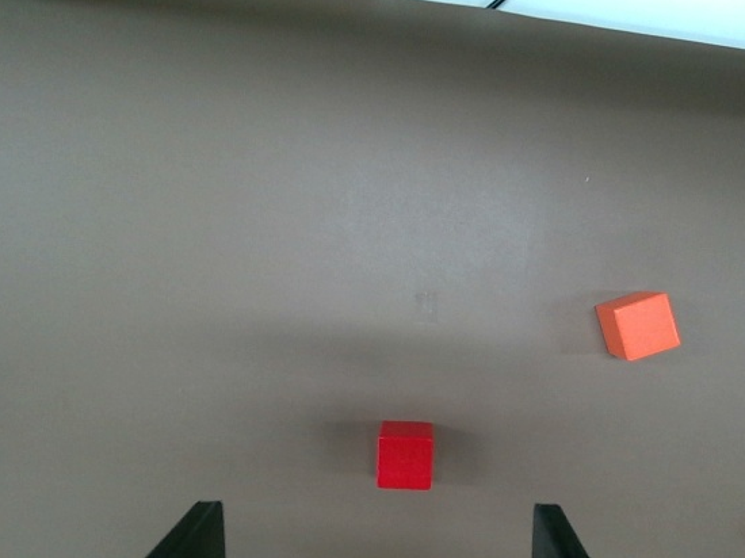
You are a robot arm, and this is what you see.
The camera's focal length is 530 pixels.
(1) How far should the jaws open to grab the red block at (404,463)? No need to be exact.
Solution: 5 cm
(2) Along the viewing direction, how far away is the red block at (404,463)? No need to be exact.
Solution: 47 cm
